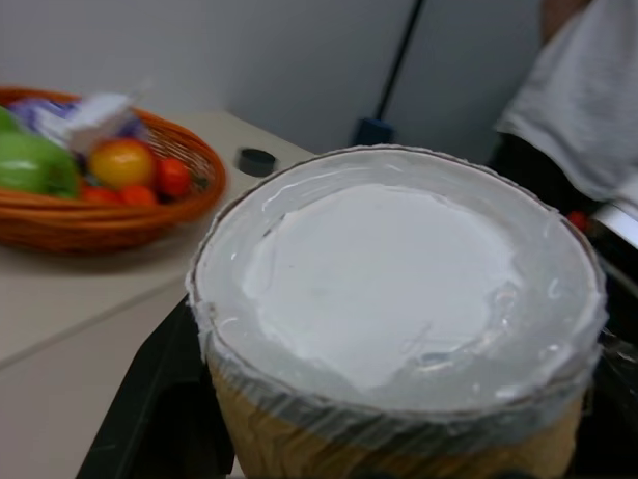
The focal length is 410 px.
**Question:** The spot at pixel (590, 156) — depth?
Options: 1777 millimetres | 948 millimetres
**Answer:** 948 millimetres

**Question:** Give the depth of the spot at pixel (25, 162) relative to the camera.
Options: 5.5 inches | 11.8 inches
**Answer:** 11.8 inches

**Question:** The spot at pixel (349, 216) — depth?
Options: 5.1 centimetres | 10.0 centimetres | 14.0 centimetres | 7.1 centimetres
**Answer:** 7.1 centimetres

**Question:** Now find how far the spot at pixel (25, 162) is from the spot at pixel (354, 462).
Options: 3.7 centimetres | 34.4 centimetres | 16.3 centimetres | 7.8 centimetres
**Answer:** 34.4 centimetres

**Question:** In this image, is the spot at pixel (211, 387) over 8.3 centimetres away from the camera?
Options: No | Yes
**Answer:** No

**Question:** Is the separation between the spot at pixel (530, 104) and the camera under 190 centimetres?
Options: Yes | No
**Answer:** Yes

